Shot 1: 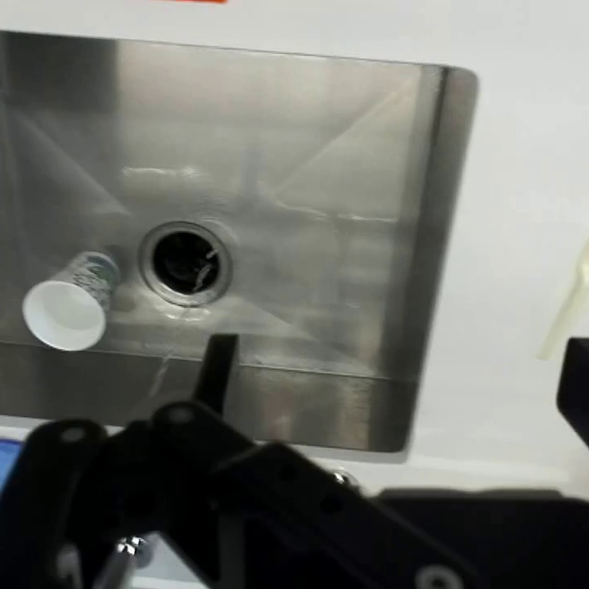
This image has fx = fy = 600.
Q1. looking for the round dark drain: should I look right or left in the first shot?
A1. Left.

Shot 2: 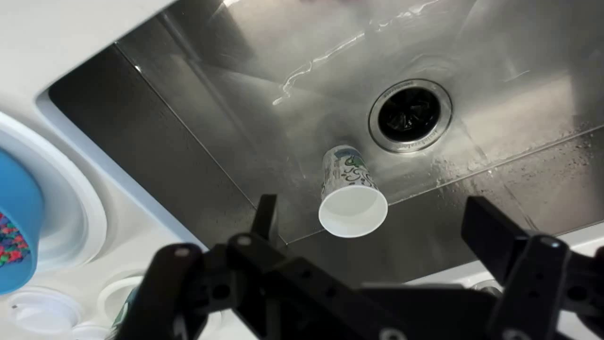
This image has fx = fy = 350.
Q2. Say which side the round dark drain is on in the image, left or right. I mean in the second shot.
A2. Right.

